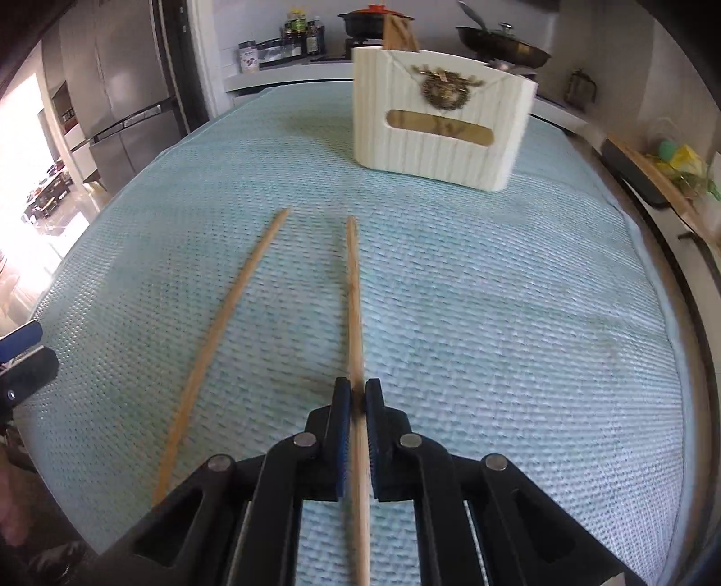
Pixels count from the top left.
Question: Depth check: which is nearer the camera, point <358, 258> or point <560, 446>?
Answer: When point <358, 258> and point <560, 446> are compared by distance to the camera, the closer is point <560, 446>.

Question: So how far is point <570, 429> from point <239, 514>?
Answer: Measured point to point, point <570, 429> and point <239, 514> are 17.0 centimetres apart.

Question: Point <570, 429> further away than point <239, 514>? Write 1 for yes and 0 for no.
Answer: 1

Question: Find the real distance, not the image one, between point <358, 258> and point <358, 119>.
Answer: Between point <358, 258> and point <358, 119>, the distance is 14.6 centimetres.

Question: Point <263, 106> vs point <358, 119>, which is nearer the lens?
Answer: Between point <263, 106> and point <358, 119>, the one more in the foreground is point <358, 119>.

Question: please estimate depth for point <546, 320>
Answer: The range from the camera to point <546, 320> is 15.6 centimetres.

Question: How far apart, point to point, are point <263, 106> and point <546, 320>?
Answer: In the real scene, point <263, 106> and point <546, 320> are separated by 59.9 centimetres, point to point.

